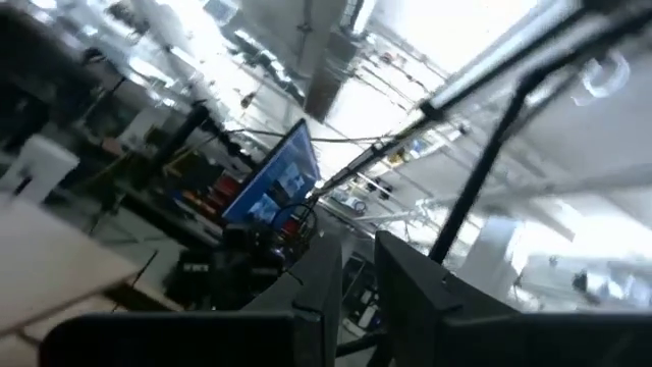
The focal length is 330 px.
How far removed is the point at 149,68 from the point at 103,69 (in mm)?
615

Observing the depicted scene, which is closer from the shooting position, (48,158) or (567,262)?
(567,262)

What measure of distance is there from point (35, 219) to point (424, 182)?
3.434 m

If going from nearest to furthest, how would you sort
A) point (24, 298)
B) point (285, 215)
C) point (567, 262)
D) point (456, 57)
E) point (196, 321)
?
point (196, 321)
point (24, 298)
point (285, 215)
point (456, 57)
point (567, 262)

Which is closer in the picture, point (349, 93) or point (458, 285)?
point (458, 285)

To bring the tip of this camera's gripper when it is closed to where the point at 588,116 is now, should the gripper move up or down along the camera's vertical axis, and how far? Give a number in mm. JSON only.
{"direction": "up", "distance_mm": 439}

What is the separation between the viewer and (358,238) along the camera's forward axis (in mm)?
4002

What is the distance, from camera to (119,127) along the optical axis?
4.044m

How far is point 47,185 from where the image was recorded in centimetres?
324.6

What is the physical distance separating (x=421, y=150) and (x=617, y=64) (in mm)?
1619

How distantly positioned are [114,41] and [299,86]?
2.242 m

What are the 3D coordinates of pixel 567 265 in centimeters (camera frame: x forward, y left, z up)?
(290.9, -212.8, -70.0)

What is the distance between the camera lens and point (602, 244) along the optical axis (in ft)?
9.116

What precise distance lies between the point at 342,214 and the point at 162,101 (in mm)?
2657

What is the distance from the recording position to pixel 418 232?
405.5 cm

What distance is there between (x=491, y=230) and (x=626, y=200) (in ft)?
3.345

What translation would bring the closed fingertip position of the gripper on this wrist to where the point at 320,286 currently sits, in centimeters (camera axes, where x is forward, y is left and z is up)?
(-4.2, 1.2, -0.1)

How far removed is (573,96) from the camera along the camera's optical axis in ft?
6.003

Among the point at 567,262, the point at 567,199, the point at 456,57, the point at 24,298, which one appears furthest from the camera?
the point at 567,262

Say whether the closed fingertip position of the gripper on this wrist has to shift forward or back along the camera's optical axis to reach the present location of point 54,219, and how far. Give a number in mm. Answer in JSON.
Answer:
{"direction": "forward", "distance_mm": 347}

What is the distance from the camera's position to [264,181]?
3.431 feet

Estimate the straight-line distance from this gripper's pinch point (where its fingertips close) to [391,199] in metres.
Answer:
4.004

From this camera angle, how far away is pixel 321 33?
2.544 meters

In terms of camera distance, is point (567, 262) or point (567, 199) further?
point (567, 262)

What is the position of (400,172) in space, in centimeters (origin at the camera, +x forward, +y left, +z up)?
(367.5, -79.9, 15.7)

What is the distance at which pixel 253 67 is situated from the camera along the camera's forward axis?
3.390 metres

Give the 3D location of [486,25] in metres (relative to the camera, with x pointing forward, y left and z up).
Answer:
(1.775, -0.854, 0.873)
